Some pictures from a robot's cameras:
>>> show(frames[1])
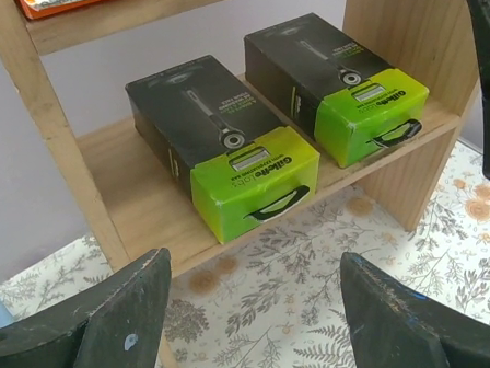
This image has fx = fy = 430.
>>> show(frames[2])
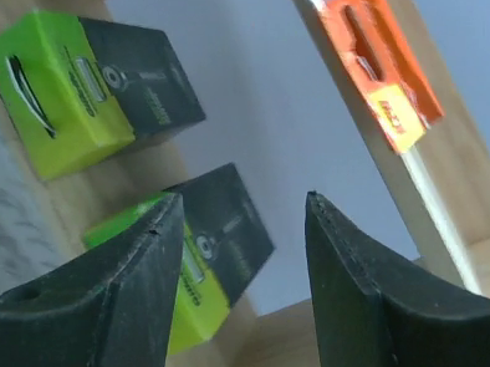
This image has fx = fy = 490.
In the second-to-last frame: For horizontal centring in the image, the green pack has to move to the left.
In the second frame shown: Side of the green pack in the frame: left.
